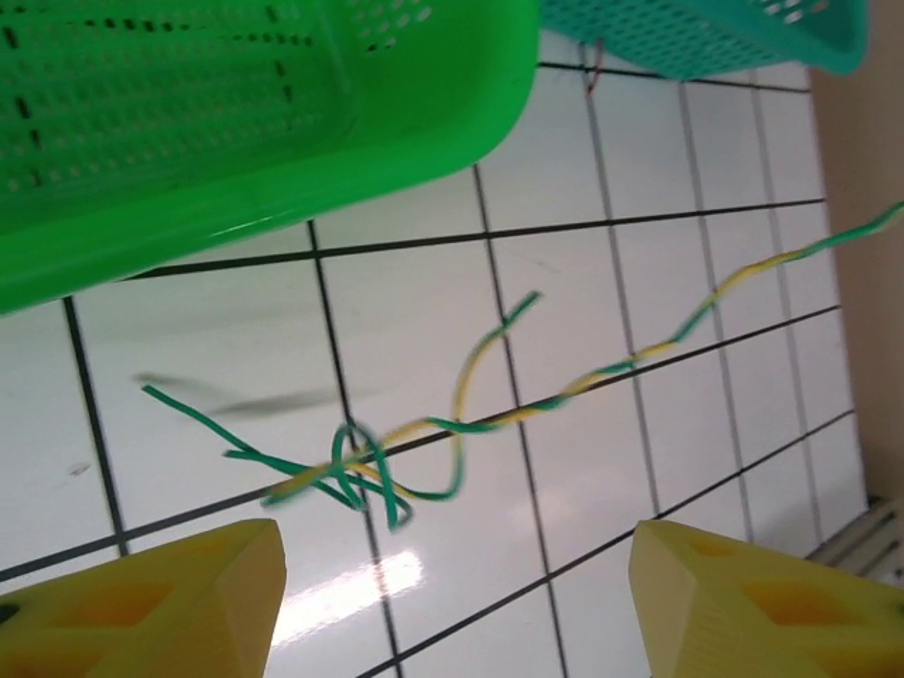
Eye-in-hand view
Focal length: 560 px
How far left/right must the TCP travel to sit in line with the knot @ <360, 475>?
A: 4.4 centimetres to the left B: 4.4 centimetres to the right
A
what depth is the knot @ <360, 475> at
A: 52.7 centimetres B: 26.6 centimetres C: 104.3 centimetres
B
